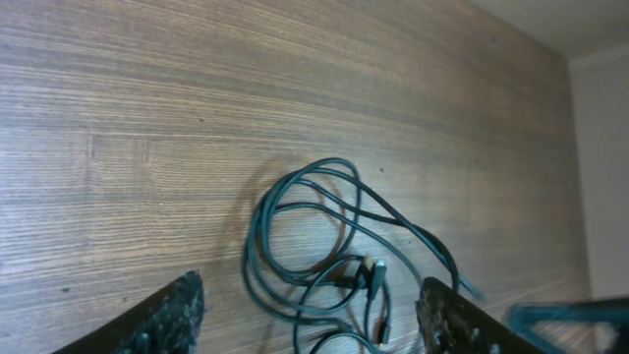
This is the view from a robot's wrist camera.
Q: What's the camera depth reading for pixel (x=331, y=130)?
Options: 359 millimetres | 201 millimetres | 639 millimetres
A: 359 millimetres
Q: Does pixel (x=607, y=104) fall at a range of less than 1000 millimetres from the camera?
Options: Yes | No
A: Yes
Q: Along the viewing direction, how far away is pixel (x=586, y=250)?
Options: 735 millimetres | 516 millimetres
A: 735 millimetres
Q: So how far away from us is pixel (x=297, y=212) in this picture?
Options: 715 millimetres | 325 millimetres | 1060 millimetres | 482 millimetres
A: 325 millimetres
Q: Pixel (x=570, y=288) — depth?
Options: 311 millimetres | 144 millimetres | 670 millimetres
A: 670 millimetres
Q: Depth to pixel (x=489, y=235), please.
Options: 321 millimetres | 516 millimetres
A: 516 millimetres
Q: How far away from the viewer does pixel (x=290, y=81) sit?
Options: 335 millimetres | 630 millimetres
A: 335 millimetres
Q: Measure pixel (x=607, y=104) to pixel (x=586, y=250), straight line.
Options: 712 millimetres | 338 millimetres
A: 338 millimetres
